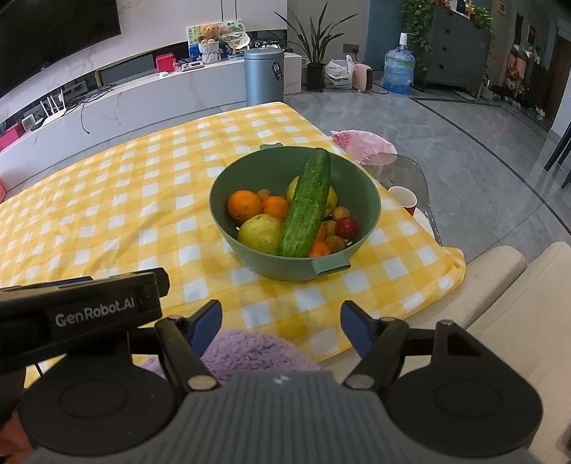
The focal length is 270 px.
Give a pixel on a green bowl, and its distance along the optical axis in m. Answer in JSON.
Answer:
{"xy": [228, 179], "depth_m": 0.335}

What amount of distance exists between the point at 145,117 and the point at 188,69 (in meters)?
0.427

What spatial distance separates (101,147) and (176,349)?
189.3 cm

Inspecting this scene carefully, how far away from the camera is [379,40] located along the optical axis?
74.90 inches

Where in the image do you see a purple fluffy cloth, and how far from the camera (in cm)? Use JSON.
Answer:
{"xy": [250, 351], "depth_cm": 18.3}

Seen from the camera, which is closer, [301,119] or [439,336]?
[439,336]

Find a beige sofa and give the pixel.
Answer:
(519, 304)

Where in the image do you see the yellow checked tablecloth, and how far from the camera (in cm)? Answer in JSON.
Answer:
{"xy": [142, 200], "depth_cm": 41.1}

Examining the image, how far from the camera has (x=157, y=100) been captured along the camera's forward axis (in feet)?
4.755

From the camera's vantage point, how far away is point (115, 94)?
1284 millimetres

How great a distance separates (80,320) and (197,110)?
1847mm

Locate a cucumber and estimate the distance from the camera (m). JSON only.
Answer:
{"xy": [307, 203], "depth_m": 0.280}

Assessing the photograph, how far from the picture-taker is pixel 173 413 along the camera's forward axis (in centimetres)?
4.4

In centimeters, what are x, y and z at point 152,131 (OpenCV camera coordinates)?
(-83.4, -63.9, 146.8)

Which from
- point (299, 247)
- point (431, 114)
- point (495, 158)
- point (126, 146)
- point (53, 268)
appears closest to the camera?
point (299, 247)

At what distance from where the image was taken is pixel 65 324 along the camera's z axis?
0.195ft

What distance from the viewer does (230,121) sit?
599 millimetres

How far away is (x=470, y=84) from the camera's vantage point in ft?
7.312

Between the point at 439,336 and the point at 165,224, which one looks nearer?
the point at 439,336

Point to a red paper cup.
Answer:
[403,199]

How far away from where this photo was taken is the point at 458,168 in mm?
1227

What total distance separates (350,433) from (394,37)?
112.19 inches

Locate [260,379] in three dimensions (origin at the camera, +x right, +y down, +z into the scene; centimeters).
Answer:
(-0.6, 3.5, 5.7)
